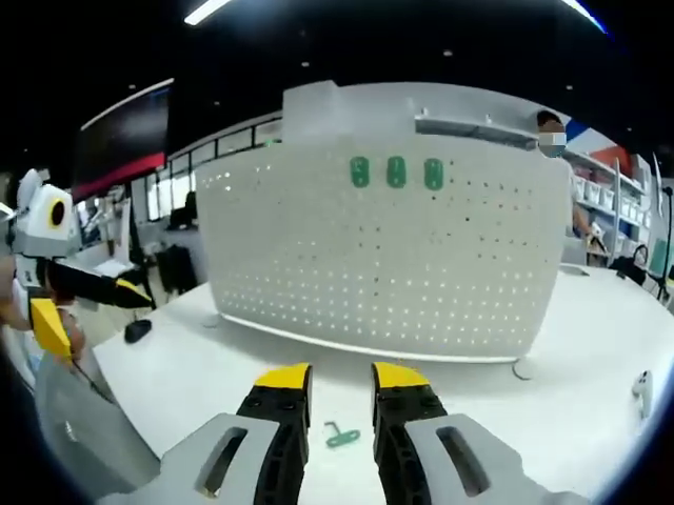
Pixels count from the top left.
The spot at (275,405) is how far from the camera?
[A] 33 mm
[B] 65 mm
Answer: B
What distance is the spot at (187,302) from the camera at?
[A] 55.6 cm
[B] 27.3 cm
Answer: A
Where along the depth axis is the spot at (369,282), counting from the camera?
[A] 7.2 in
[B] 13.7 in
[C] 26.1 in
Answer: B
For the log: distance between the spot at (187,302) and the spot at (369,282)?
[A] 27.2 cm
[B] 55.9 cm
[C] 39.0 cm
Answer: B
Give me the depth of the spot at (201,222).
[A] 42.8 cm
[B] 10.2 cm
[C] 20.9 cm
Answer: A
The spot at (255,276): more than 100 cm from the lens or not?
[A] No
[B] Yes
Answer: A
